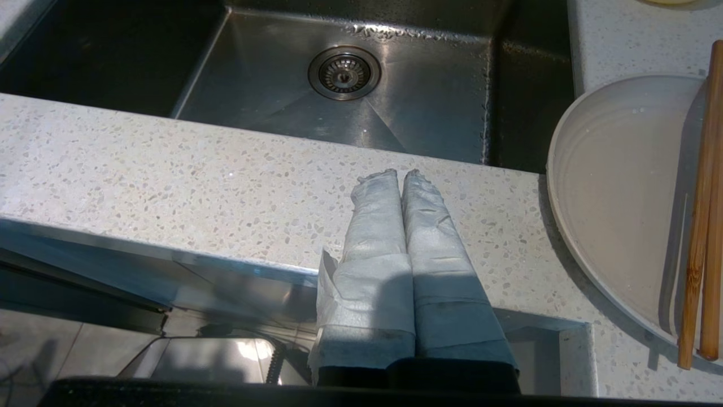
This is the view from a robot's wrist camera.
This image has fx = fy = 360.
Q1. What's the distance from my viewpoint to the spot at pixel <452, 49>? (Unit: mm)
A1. 617mm, roughly.

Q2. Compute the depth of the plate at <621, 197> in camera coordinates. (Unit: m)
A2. That's 0.25m.

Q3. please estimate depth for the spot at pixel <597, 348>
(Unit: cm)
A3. The spot at pixel <597, 348> sits about 21cm away.

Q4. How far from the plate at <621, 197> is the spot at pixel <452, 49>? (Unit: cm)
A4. About 45cm.

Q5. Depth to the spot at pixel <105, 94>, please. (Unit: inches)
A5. I'd say 17in.

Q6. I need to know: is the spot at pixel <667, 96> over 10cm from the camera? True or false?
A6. True

